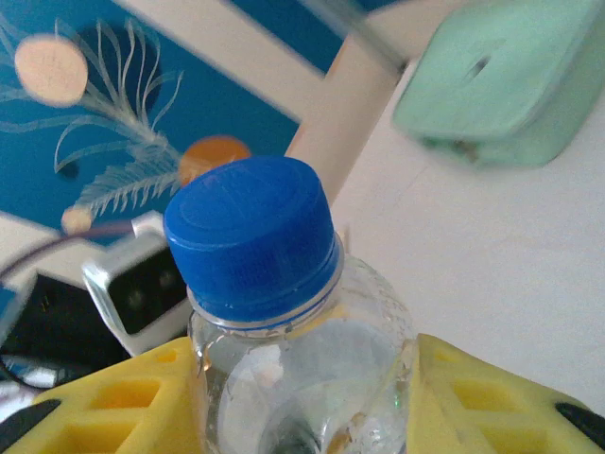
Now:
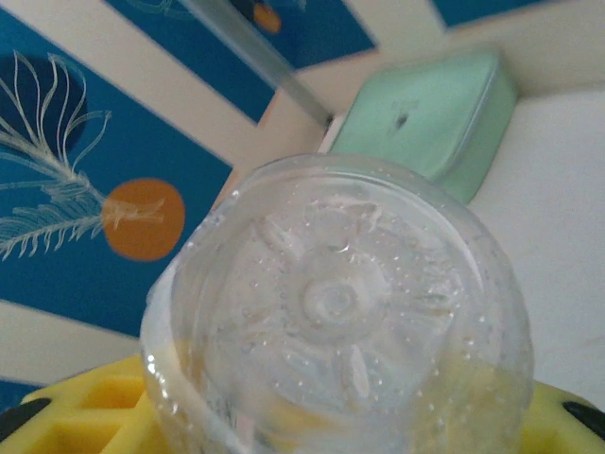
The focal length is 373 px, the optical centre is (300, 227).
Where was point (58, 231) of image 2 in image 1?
[142, 188]
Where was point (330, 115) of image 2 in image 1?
[404, 61]
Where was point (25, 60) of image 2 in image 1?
[108, 28]
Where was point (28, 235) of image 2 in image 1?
[119, 192]
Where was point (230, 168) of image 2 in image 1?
[297, 123]
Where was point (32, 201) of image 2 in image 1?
[120, 162]
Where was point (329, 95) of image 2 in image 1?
[403, 38]
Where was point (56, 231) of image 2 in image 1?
[141, 188]
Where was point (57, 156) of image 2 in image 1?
[138, 118]
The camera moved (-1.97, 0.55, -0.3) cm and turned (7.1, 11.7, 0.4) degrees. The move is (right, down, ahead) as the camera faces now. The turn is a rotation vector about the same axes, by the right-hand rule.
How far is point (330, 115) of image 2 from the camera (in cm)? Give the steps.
In image 1: (404, 61)
Lens distortion: small
Without the rotation = (404, 61) rotated by (-7.1, -11.7, -0.4) degrees = (322, 118)
Shift in x = 322 − 330 = -8 px, too small to triangulate
Depth ≈ 91.9 cm
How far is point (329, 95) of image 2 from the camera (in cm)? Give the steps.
In image 1: (403, 38)
Lens distortion: small
Without the rotation = (403, 38) rotated by (-7.1, -11.7, -0.4) degrees = (320, 98)
Shift in x = 320 − 329 = -9 px, too small to triangulate
Depth ≈ 84.7 cm
